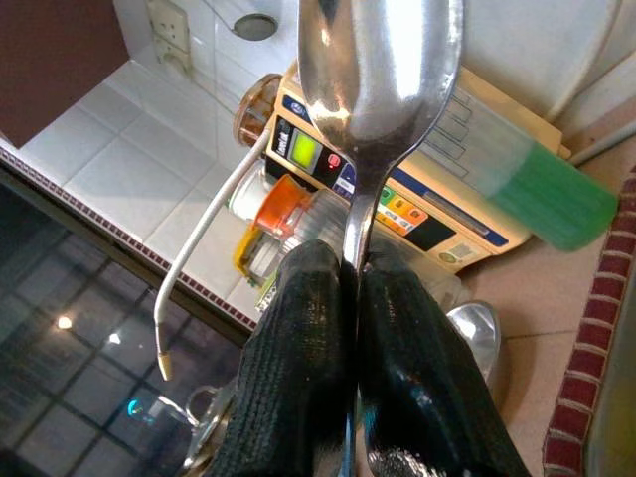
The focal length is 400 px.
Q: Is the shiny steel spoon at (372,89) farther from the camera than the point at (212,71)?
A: no
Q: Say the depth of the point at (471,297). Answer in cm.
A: 43.0 centimeters
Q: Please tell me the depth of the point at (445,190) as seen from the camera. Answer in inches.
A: 14.0 inches
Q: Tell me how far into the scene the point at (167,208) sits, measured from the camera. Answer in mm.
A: 1032 millimeters
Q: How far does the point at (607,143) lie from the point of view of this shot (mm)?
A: 360 millimeters
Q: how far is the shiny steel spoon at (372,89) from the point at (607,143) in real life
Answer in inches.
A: 13.9 inches
